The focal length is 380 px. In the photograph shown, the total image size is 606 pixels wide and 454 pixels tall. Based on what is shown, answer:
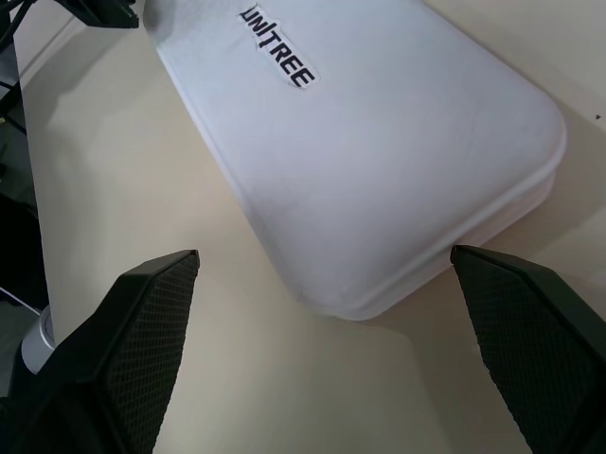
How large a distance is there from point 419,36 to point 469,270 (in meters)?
0.074

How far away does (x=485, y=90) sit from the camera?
0.098 metres

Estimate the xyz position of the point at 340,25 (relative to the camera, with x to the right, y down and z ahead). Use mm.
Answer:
(15, -70, 128)

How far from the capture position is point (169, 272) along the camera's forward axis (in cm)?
8.1

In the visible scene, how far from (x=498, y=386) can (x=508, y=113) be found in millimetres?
65

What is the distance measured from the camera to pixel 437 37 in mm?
111

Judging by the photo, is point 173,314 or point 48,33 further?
point 48,33

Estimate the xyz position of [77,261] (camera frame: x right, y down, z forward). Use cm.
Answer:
(-11.9, 1.9, 19.9)

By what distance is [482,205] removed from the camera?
0.300 feet

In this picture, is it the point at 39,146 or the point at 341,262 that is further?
the point at 39,146

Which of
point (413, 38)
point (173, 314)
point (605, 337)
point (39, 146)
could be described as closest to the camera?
point (605, 337)

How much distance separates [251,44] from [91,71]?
18.9 cm

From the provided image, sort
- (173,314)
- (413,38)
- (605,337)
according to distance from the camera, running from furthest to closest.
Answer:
(413,38)
(173,314)
(605,337)

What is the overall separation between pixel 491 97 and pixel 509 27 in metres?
0.051

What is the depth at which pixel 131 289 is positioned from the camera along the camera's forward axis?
6.9 cm

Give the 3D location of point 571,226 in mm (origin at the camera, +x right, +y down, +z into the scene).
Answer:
(74, 0, 100)

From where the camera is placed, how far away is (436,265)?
95mm

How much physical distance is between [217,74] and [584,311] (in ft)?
0.439

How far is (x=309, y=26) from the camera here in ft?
0.435

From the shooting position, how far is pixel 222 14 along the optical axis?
157mm

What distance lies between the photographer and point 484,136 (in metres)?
0.093

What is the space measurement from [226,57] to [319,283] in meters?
0.098

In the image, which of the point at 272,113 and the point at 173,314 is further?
the point at 272,113
